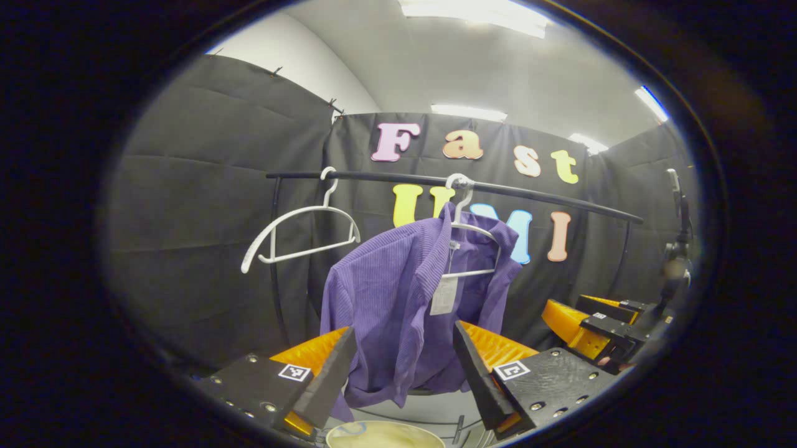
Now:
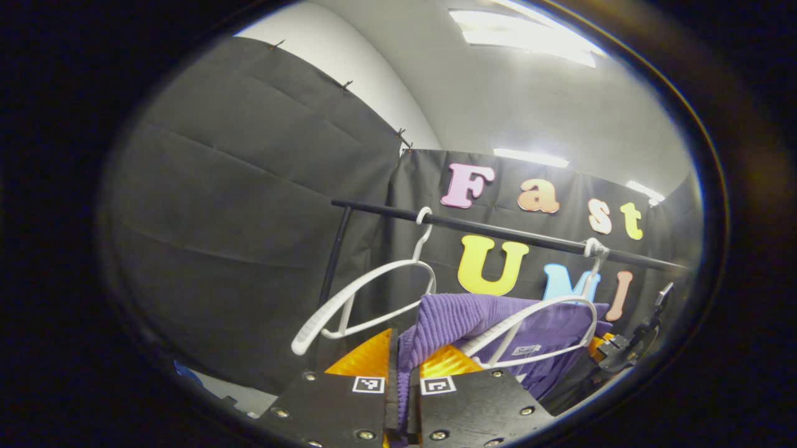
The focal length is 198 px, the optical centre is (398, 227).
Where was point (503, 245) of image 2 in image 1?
[430, 190]
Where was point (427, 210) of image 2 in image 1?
[330, 168]
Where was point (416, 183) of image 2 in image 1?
[347, 145]
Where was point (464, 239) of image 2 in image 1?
[395, 188]
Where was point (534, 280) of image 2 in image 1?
hidden
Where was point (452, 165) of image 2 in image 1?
[380, 125]
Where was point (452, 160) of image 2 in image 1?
[381, 120]
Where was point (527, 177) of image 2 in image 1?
[452, 129]
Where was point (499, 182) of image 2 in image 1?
[424, 135]
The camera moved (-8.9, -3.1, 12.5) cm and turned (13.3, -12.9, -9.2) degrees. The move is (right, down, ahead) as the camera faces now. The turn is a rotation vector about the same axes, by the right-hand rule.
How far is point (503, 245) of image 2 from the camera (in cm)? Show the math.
In image 1: (430, 190)
Lens distortion: too large to triangulate
Depth ≈ 85.1 cm
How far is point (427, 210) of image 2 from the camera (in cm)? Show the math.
In image 1: (330, 168)
Lens distortion: too large to triangulate
Depth ≈ 31.3 cm
